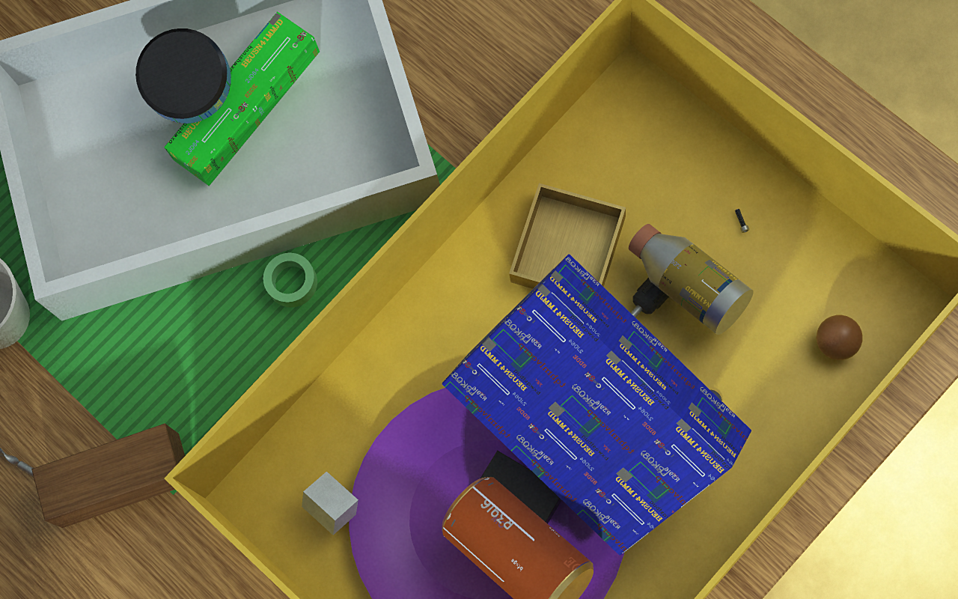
Find the depth of the spot at (885, 589). A rough figure will do.
Answer:
About 205 cm.
Depth reading at the tray located at (566, 233)? A rough figure will do.
Answer:
About 151 cm.
Report the point-to-point distance between the bolt located at (742, 222) and the ball located at (839, 337). A rough figure will do.
Answer:
About 15 cm.
Estimate depth: the ball located at (839, 337). A rough figure will do.
Answer:
About 143 cm.
Can you measure the tray located at (566, 233) to the spot at (8, 242)? A rough figure will do.
Answer:
About 54 cm.
what depth is the spot at (8, 242) at
A rough figure will do.
Answer:
About 156 cm.
What's the camera's distance to the bolt located at (742, 222)? A rough figure will do.
Answer:
About 150 cm.
